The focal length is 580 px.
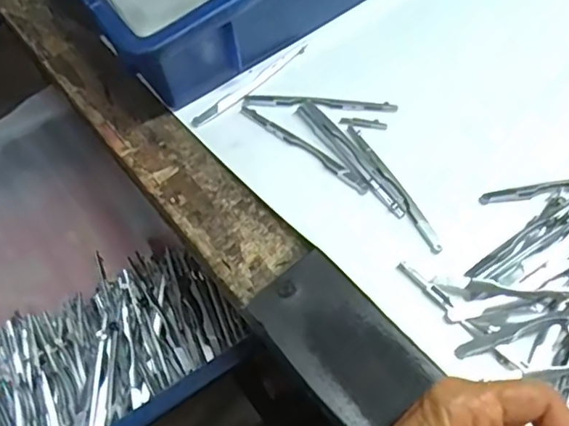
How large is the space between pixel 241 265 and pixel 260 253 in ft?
0.043

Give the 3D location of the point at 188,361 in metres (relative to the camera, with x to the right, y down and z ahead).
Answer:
(-0.076, 0.118, 0.464)

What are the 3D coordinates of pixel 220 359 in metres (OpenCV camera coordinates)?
(-0.045, 0.105, 0.418)

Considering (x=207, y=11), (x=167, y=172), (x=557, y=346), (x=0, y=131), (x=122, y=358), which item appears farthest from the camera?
(x=0, y=131)

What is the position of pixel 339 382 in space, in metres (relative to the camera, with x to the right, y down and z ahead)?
(0.028, 0.086, 0.293)

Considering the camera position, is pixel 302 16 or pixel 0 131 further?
pixel 0 131

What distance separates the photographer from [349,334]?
305mm

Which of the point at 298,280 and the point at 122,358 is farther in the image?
the point at 122,358

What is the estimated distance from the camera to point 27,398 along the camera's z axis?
42.4cm

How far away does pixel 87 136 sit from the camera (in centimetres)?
56.1

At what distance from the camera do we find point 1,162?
0.540 m

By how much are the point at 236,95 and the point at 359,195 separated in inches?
4.47

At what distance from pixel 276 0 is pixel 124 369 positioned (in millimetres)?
292

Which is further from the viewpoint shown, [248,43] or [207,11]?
[248,43]

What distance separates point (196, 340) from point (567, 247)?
0.931ft

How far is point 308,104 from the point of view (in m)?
0.392

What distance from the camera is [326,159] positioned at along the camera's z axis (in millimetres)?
371

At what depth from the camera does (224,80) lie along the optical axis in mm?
403

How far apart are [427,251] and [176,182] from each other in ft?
0.532

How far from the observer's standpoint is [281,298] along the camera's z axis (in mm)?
317

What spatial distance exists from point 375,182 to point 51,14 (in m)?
0.293

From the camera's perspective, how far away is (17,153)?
0.539m

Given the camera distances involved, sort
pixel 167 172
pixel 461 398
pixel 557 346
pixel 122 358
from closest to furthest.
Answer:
1. pixel 461 398
2. pixel 557 346
3. pixel 167 172
4. pixel 122 358
